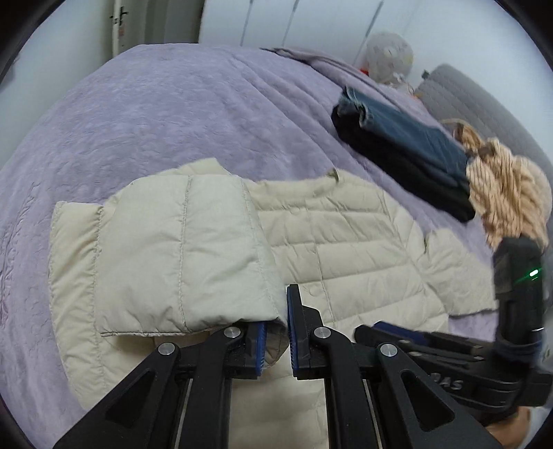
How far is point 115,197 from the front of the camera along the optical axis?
0.540 ft

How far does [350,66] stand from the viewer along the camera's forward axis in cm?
75.7

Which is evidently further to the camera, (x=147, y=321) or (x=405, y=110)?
(x=405, y=110)

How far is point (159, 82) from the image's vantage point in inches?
16.00

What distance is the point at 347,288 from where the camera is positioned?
206 mm

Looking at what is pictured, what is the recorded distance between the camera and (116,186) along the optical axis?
220 millimetres

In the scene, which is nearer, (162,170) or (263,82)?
(162,170)

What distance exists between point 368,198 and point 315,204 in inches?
3.51

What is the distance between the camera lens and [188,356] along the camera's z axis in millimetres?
64

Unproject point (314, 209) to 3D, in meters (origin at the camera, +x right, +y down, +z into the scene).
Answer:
(0.042, -0.030, 0.246)

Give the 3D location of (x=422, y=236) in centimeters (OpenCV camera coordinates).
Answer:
(23.5, 0.1, 29.2)

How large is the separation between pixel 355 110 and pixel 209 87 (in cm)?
36.2

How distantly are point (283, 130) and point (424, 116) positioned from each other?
968 millimetres

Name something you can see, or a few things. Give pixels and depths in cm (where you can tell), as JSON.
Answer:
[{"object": "purple bedspread", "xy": [173, 114], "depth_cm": 33.2}, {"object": "tan knitted garment", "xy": [508, 193]}, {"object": "cream quilted puffer jacket", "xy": [346, 249], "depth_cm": 23.0}, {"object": "grey padded headboard", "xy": [484, 104]}]

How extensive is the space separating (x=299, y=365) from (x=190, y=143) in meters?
0.336

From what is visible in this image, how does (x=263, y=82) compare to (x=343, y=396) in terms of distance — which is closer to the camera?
(x=343, y=396)

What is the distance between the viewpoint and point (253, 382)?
0.142 metres

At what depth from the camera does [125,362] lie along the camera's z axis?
115mm
